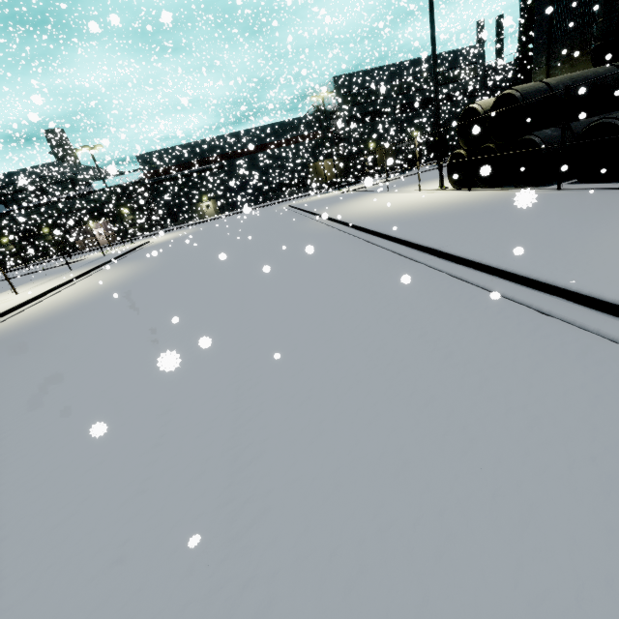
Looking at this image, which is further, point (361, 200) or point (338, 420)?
point (361, 200)

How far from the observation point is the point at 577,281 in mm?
4324

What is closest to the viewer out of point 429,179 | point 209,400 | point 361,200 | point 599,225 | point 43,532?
point 43,532

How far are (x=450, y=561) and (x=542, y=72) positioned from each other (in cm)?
2551

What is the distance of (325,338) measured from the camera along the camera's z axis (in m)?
5.10

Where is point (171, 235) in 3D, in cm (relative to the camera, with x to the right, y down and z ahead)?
(-1600, -859, 3594)

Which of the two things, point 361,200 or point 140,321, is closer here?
point 140,321

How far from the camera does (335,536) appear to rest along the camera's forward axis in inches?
91.3

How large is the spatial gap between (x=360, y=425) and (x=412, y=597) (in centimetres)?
146

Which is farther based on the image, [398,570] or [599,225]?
[599,225]

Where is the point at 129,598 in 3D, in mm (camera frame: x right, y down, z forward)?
(-1317, 2108, 2260)

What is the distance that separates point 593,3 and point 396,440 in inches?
937

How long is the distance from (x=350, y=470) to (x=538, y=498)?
1403 millimetres

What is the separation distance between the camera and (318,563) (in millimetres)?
2189

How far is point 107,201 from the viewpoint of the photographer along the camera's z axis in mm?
47188

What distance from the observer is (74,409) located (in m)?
4.89

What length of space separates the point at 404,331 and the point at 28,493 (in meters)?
5.09

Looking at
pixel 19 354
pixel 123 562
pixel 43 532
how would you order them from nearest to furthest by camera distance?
pixel 123 562
pixel 43 532
pixel 19 354

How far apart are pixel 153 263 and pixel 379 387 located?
58.7ft

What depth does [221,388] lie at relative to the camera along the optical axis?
4504 millimetres

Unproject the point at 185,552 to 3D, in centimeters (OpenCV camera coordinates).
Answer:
(-99, 194, 246)

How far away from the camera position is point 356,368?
13.7 ft

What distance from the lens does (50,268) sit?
30.5 metres
